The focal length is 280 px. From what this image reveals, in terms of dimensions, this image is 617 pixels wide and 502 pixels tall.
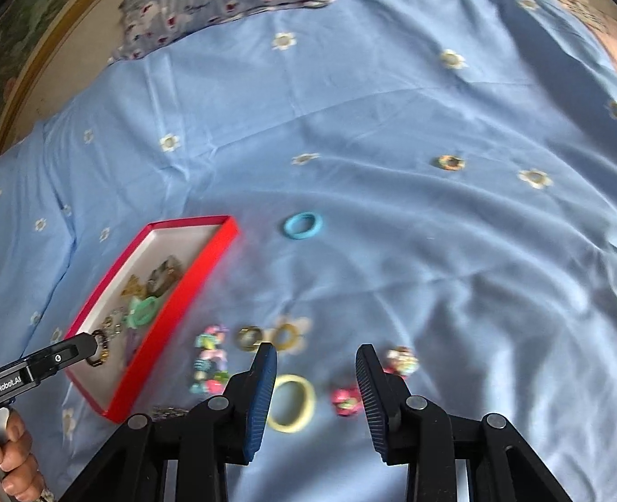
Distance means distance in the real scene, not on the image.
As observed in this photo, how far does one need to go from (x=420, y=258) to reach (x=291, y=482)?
0.618 ft

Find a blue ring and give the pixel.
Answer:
[302, 225]

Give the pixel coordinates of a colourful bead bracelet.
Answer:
[211,367]

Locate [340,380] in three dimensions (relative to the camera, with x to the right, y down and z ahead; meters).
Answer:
(0.021, 0.083, 0.165)

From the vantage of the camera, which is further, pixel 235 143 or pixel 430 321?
pixel 235 143

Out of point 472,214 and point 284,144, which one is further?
point 284,144

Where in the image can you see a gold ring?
(449, 163)

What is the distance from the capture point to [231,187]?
1.468ft

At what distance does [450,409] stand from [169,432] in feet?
0.455

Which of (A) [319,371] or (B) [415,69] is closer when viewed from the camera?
(A) [319,371]

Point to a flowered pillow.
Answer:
(217, 2)

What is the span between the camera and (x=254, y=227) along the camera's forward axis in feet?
1.133

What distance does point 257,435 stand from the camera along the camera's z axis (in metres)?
0.069

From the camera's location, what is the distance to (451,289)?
0.609ft

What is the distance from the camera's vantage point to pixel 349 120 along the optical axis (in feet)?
1.416

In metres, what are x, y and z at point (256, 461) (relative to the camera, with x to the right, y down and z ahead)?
(-0.032, 0.126, 0.130)

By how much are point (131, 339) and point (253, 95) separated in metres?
0.483

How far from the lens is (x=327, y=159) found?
395mm

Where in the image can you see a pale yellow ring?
[291, 403]

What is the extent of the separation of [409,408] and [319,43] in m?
0.585

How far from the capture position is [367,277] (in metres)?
0.224

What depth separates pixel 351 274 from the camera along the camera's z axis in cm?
23.4
